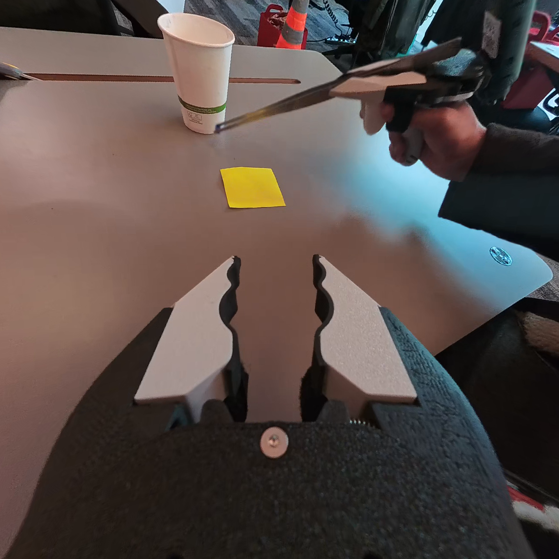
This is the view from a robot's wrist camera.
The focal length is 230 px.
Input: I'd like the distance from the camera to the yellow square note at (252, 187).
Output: 0.331 m.
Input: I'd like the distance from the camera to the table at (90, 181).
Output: 0.281 m.
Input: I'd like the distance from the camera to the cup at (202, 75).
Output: 0.297 m.
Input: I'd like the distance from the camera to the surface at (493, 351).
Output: 0.276 m.
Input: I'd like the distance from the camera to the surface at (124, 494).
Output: 0.043 m.
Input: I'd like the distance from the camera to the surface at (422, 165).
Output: 0.450 m.
